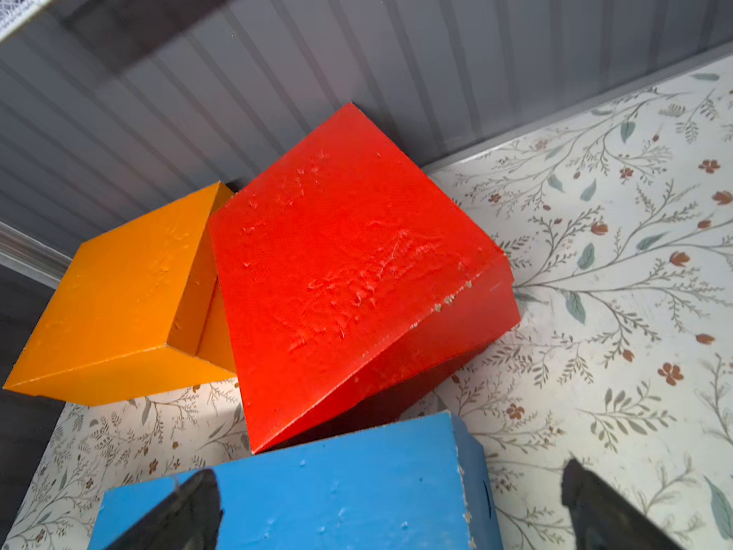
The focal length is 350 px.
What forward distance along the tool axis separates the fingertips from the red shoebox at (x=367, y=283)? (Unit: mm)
221 mm
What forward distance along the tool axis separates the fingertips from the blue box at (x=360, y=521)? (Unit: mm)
74 mm
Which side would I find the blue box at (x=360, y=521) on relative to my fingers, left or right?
Left
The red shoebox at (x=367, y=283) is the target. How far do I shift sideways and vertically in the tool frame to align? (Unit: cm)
Left: 3.0 cm, down: 4.8 cm
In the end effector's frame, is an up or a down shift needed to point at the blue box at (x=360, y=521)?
Down
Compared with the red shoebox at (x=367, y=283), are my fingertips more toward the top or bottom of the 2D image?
Bottom
